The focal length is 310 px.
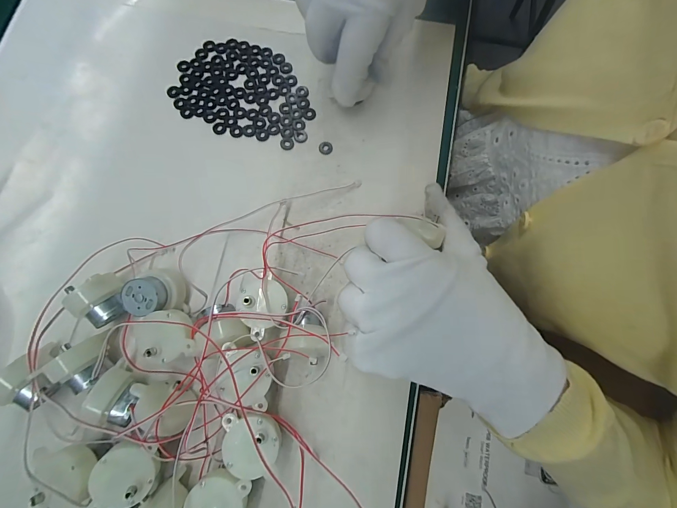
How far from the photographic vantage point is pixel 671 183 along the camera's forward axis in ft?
0.489

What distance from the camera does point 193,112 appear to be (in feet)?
0.830

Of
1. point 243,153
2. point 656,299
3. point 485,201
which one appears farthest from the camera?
point 485,201

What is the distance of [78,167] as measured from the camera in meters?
0.241

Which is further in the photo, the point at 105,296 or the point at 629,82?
the point at 105,296

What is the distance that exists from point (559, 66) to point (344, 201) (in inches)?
6.34

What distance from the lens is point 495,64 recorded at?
970 millimetres

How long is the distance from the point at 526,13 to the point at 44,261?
58.40 inches

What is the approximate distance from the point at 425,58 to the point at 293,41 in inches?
4.48

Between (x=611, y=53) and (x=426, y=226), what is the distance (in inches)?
5.25

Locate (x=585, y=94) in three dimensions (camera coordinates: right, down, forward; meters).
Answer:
(0.145, -0.094, 0.182)

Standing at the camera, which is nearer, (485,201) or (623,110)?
(623,110)

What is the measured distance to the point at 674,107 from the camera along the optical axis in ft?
0.483

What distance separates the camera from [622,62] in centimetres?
16.4

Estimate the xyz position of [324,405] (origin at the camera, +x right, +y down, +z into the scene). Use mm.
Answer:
(-9, 100, 206)

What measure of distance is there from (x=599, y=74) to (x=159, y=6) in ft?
1.130

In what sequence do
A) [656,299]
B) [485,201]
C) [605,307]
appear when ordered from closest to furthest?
[656,299], [605,307], [485,201]

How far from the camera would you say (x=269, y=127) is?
9.81 inches

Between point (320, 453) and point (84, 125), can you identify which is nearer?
point (320, 453)

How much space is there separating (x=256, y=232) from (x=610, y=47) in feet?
0.784

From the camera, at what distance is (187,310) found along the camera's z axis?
0.215m

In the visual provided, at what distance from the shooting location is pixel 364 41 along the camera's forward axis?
0.188m

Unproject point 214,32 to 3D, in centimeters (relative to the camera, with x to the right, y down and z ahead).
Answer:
(-10.7, -19.1, 26.8)
